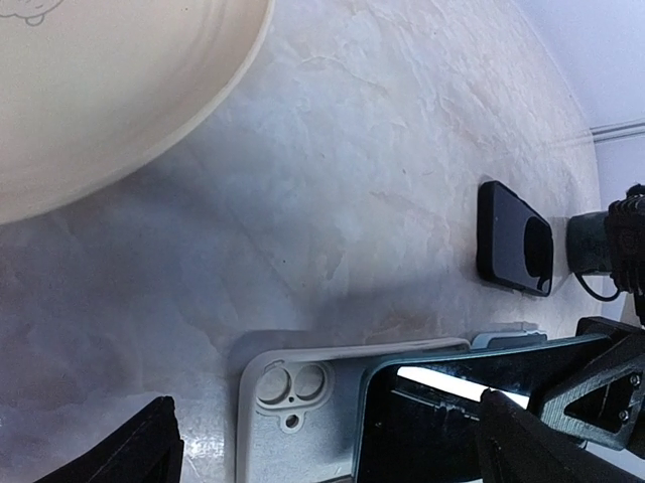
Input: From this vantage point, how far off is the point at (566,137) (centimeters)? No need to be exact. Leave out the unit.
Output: 46
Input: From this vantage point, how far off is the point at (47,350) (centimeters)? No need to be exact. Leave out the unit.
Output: 9
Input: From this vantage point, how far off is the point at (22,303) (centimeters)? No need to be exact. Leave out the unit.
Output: 8
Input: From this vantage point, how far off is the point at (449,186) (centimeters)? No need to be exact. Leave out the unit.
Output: 22
